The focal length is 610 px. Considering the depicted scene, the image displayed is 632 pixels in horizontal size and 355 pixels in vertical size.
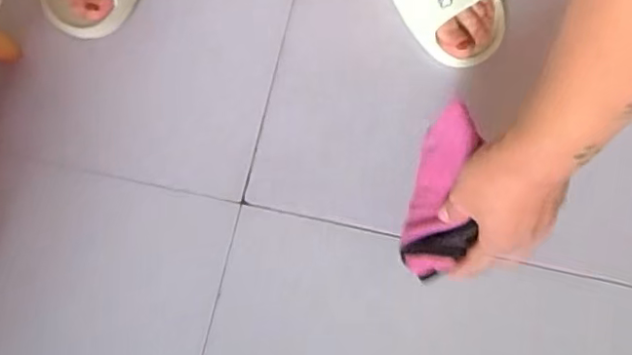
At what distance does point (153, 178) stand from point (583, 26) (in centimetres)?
48.6

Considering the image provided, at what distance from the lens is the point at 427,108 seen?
66.9 cm

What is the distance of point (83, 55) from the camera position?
0.691 metres

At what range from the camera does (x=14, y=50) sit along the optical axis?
2.183ft

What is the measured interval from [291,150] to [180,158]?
122mm

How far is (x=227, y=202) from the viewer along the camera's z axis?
2.095 feet

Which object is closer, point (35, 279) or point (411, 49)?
point (35, 279)

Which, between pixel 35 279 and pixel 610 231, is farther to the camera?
pixel 610 231

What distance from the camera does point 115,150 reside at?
2.192ft

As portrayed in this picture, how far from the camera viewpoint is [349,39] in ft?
2.293

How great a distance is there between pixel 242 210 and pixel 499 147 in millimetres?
314

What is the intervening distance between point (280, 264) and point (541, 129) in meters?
0.345

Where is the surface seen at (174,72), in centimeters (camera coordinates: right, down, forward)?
(-16.2, -12.0, 69.4)

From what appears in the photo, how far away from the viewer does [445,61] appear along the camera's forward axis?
0.680 meters

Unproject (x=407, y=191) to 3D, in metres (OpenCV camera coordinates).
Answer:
(0.097, 0.015, 0.646)

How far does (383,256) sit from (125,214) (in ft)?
0.917

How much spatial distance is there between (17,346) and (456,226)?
442 millimetres

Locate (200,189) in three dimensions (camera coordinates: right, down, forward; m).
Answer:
(-0.124, 0.013, 0.653)

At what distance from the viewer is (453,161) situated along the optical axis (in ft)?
1.649

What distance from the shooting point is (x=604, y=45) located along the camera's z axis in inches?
10.99

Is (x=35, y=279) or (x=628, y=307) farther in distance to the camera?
(x=628, y=307)
